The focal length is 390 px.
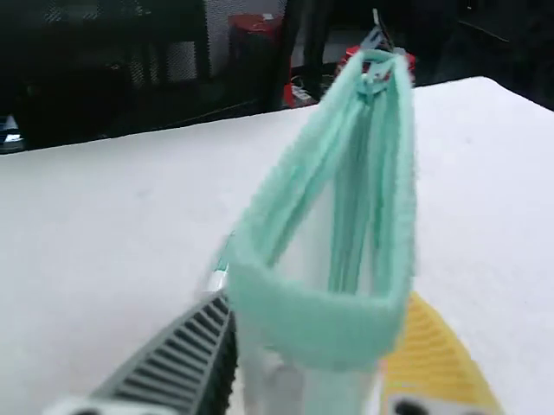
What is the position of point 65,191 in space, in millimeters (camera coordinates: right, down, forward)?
(-211, -15, 390)

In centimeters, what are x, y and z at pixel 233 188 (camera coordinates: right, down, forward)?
(-4.7, -1.9, 41.4)

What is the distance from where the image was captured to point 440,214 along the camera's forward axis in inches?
16.00

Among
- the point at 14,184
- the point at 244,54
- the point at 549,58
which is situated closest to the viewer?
the point at 14,184

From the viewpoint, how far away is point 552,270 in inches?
14.04

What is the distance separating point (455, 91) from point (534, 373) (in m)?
0.501

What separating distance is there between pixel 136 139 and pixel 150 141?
17mm

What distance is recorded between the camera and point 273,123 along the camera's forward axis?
0.529 metres

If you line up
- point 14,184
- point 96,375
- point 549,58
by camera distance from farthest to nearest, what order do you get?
point 549,58 → point 14,184 → point 96,375

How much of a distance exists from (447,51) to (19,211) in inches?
62.61

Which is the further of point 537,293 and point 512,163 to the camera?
point 512,163

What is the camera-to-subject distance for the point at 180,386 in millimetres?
86

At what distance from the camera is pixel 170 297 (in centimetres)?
30.5

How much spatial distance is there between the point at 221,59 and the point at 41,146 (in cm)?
31.1

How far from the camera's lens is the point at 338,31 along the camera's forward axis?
2258 millimetres

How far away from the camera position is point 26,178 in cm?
39.9

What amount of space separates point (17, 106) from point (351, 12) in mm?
1985

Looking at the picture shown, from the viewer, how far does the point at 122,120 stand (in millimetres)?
602

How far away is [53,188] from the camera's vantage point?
392mm

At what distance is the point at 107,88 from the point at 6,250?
30.4 cm

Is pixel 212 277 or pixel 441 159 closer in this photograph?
pixel 212 277

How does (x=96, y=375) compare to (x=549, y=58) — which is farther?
(x=549, y=58)

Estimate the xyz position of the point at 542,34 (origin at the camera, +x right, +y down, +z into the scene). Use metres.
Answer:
(0.806, -0.526, 1.182)
